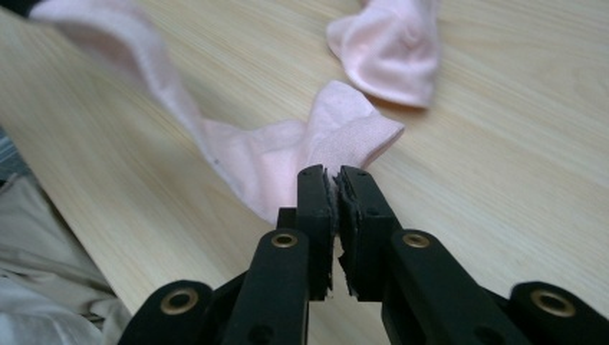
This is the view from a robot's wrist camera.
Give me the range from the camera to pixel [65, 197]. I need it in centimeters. Around 18.0 cm.
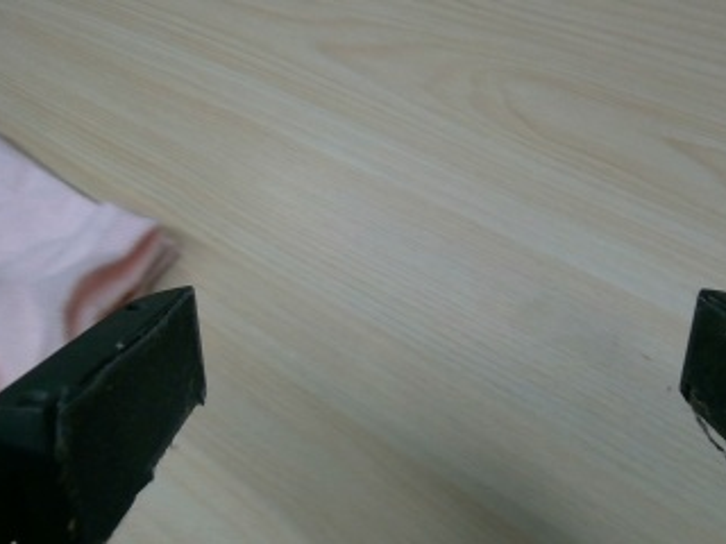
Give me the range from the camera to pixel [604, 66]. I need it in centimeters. Around 20.6 cm.
